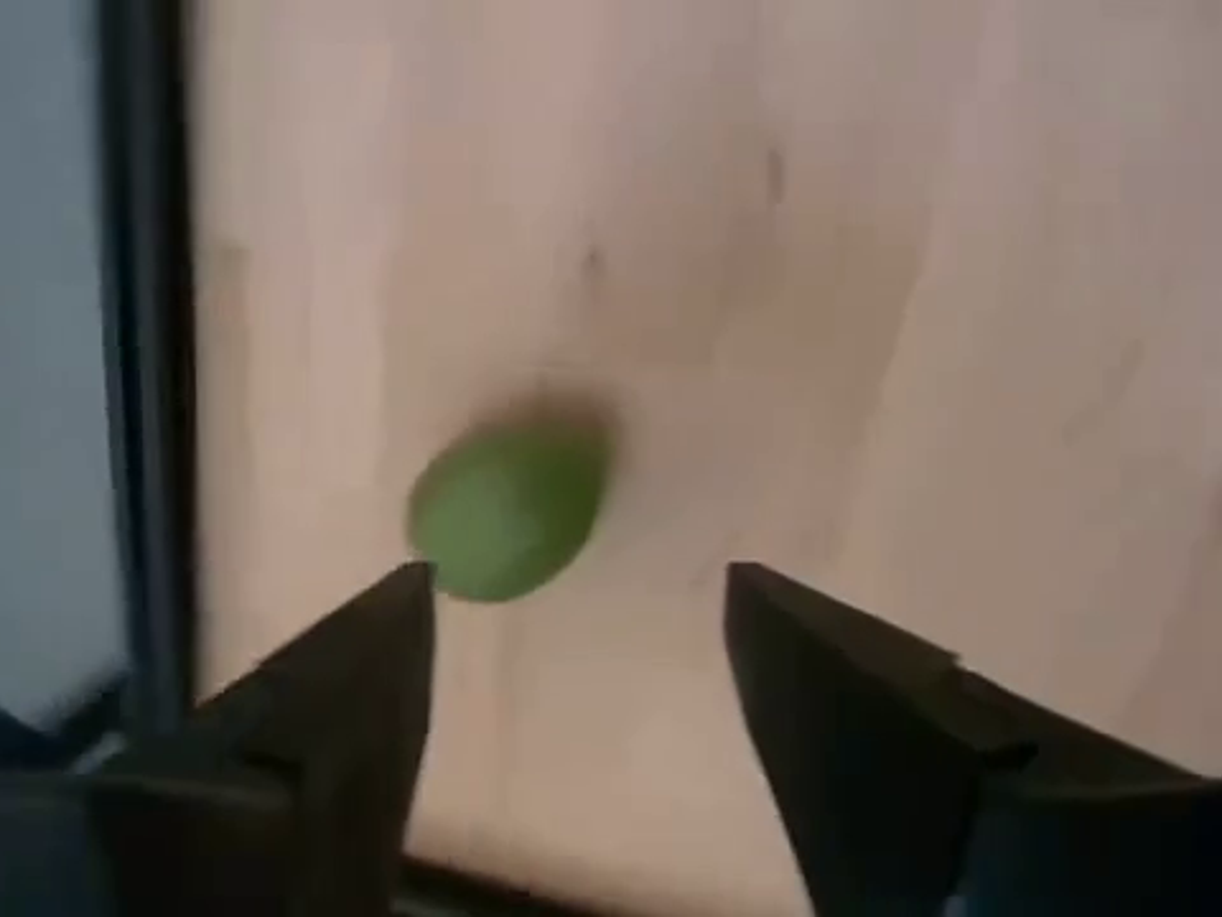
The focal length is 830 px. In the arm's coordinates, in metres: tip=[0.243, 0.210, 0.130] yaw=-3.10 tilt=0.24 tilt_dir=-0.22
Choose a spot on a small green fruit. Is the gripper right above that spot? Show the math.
Small green fruit: pixel (507, 510)
Going straight down, the gripper lands at: (661, 404)
Error right in the image ~ -0.036 m
Error up in the image ~ -0.021 m
Image right, in the arm's axes = (cos(yaw), sin(yaw)) = (cos(-3.10), sin(-3.10)) = (-0.999, -0.042)
Image up, in the arm's axes = (-sin(yaw), cos(yaw)) = (0.042, -0.999)
Move = error right * image right + error up * image up = -0.036 * (-0.999, -0.042) + (-0.021) * (0.042, -0.999) = (0.035, 0.022) m
New position = tip + move = (0.243, 0.210) + (0.035, 0.022) = (0.278, 0.232) m
Distance to move = sqrt(0.035**2 + 0.022**2) = 0.041 m
Lined up (within 0.02 m)? 0.041 >= 0.02, so no
